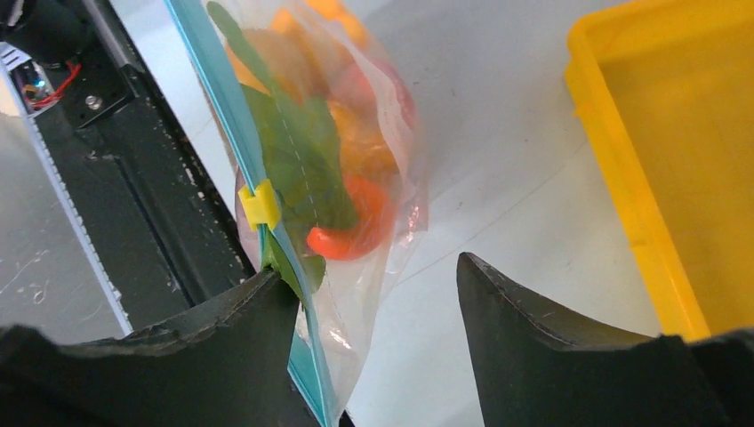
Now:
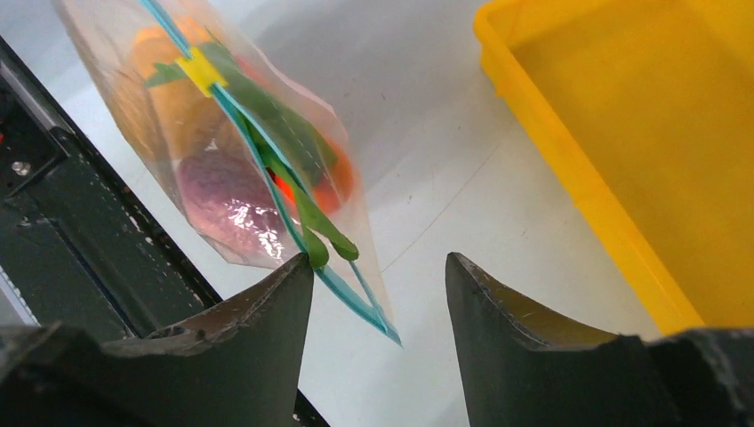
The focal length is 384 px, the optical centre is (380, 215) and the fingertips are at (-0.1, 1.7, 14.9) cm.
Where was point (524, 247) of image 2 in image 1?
[566, 277]
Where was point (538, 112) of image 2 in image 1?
[613, 140]
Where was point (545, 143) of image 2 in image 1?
[614, 177]
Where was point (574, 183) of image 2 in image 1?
[634, 225]
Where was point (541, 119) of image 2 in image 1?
[614, 148]
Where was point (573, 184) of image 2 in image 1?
[633, 226]
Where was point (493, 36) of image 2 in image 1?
[587, 51]
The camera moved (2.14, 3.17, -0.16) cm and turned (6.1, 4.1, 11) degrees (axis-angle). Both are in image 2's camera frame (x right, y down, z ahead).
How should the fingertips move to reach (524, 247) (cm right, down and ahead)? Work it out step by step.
Match in image 1: (566, 277)
Lens distortion: small
With the camera's turn undone = (566, 277) rotated by (-6.1, -4.1, -11) degrees = (548, 283)
Parallax in y = 283 − 247 = 36 px
Pixels from centre = 283 − 215 = 68 px
Depth = (focal length × move down − pixels from centre × move ahead) / parallax = (384 × 3.17 − 68 × (-0.16)) / 36 = (1217.28 − (-10.88)) / 36 = 1228.16 / 36 = 34.1 cm
Right of the camera = (x − centre x) × depth / focal length = (524 − 380) × 34.1 / 384 = 12.8 cm
Down from the camera = (y − centre y) × depth / focal length = (247 − 215) × 34.1 / 384 = 2.8 cm
Offset = (right, down, depth) − fingertips = (12.8, 2.8, 34.1) − (-0.1, 1.7, 14.9) = (12.9, 1.1, 19.2) cm
Between the fingers? no
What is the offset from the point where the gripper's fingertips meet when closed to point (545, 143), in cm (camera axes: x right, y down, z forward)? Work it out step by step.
Match in image 1: (614, 177)
Lens distortion: small
With the camera's turn undone = (614, 177) rotated by (-6.1, -4.1, -11) degrees = (569, 179)
Parallax in y = 179 − 143 = 36 px
Pixels from centre = 179 − 215 = -36 px
Depth = (focal length × move down − pixels from centre × move ahead) / parallax = (384 × 3.17 − (-36) × (-0.16)) / 36 = (1217.28 − 5.76) / 36 = 1211.52 / 36 = 33.7 cm
Right of the camera ≈ 14.6 cm
Down from the camera ≈ -6.3 cm
Offset = (right, down, depth) − fingertips = (14.6, -6.3, 33.7) − (-0.1, 1.7, 14.9) = (14.7, -8.0, 18.8) cm
Between the fingers? no
